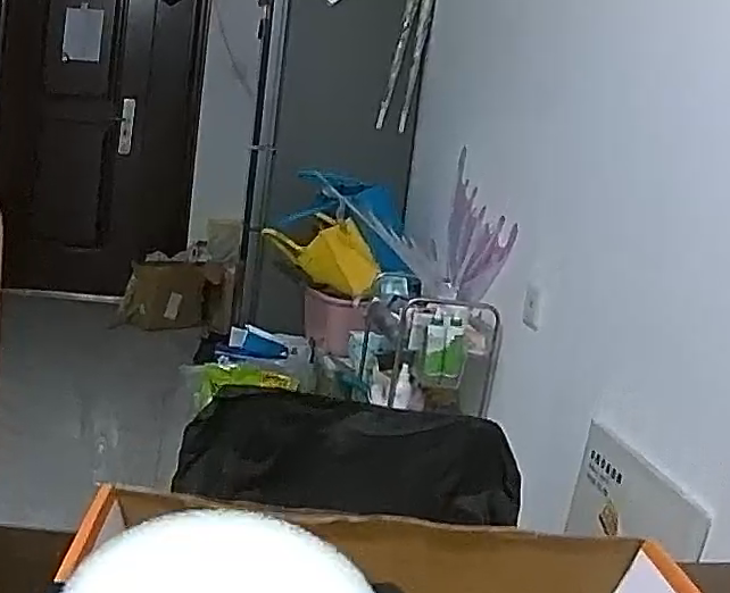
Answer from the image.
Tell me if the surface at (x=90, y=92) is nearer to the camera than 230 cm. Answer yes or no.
No
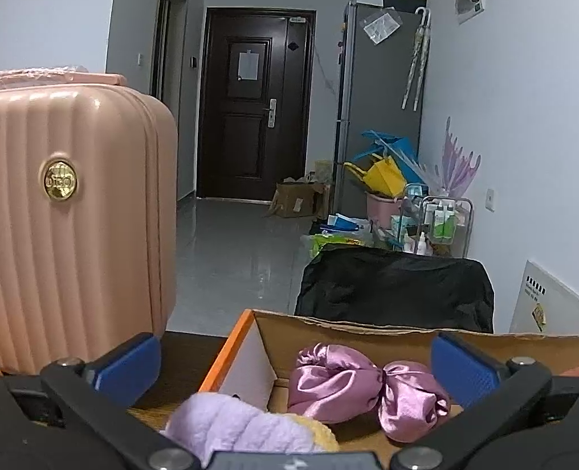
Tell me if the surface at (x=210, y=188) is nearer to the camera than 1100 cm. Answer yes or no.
Yes
